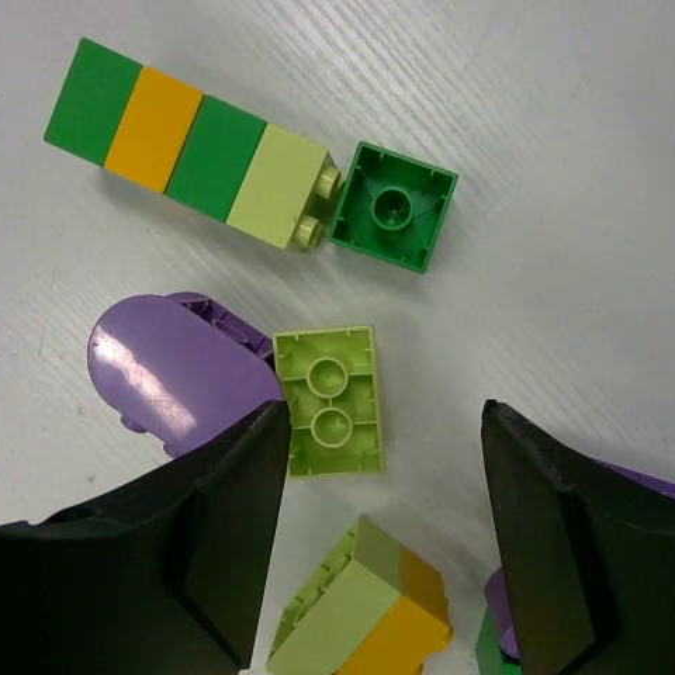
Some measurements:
1. Two claims: the lime green lego at <324, 366> is to the left of the dark green brick at <99, 85>, or the lime green lego at <324, 366> is to the right of the dark green brick at <99, 85>, from the camera's view. Which direction appears in the false claim: left or right? Return JSON.
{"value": "left"}
2. If the image were flipped vertically, which would be further left, the dark green brick at <99, 85> or the lime green lego at <324, 366>? Return JSON.
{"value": "the dark green brick"}
3. If this photo were rotated 180 degrees, which would then sit nearer the top edge, the lime green brick at <286, 197> or the lime green lego at <324, 366>? Return JSON.
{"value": "the lime green lego"}
